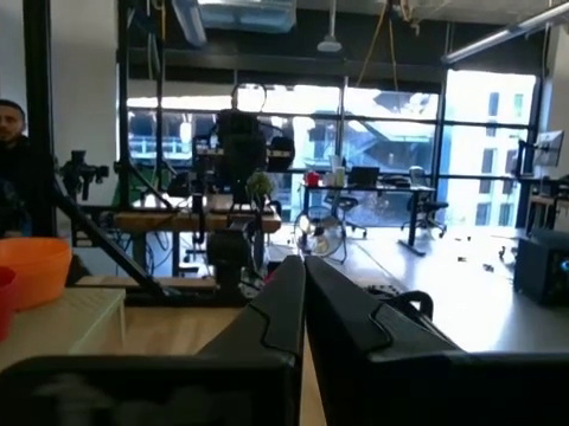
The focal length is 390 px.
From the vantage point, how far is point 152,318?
0.73 metres

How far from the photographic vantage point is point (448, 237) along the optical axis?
16.679ft

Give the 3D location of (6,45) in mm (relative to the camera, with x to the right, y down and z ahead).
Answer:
(-2367, -1427, 3194)

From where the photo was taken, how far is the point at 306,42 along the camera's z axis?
4.66m

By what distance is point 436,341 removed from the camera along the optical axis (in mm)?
64

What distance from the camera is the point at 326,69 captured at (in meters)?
4.74

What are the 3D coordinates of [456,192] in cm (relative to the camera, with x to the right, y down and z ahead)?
(223.9, -27.1, 505.8)

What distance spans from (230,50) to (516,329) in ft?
13.38

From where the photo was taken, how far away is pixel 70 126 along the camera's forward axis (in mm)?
3698

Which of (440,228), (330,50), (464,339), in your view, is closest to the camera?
(464,339)

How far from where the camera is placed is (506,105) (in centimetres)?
492.5

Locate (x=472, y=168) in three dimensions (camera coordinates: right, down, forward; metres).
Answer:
(2.425, -0.575, 5.024)

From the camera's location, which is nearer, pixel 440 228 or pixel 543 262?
pixel 543 262

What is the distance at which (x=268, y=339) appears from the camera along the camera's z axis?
0.206ft

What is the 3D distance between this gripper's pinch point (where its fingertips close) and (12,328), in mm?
409

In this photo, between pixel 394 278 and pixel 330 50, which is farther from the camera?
pixel 330 50

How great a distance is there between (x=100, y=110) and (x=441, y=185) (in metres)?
4.11

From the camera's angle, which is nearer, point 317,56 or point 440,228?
point 317,56

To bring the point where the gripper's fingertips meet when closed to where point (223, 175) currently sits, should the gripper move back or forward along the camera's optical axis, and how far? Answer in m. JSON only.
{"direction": "forward", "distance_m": 0.562}

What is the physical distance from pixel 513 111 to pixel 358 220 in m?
2.40

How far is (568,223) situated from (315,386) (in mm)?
4217

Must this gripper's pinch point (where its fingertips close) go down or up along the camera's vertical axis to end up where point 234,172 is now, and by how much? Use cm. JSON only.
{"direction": "up", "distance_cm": 8.7}

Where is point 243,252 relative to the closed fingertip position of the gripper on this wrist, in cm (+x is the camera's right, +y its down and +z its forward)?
(-9.2, 6.3, 68.2)

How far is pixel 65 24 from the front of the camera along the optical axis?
3.62 meters

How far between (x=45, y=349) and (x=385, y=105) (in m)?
4.96

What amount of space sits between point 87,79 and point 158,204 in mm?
2510

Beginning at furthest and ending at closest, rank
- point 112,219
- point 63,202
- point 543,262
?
1. point 543,262
2. point 112,219
3. point 63,202
